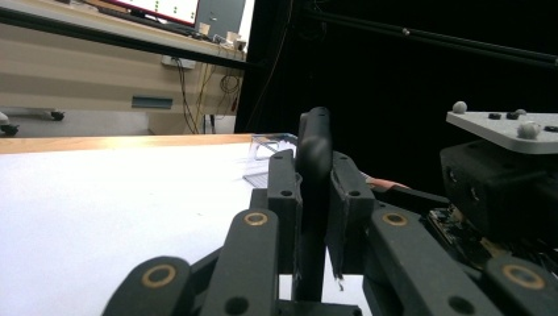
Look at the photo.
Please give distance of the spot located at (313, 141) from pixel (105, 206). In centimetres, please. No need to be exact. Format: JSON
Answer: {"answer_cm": 30}
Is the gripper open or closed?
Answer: Closed on a dark object
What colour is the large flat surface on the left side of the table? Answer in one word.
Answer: White
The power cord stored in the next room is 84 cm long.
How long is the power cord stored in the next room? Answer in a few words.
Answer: 84 cm
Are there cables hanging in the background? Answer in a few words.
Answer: Yes, there are
